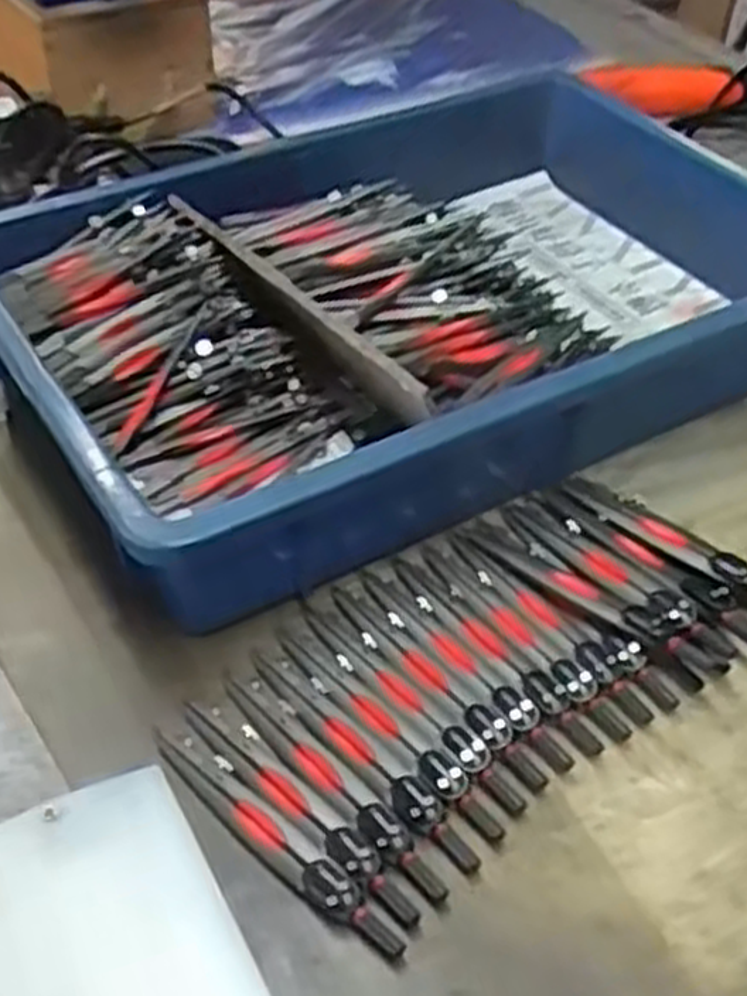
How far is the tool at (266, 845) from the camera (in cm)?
39.8
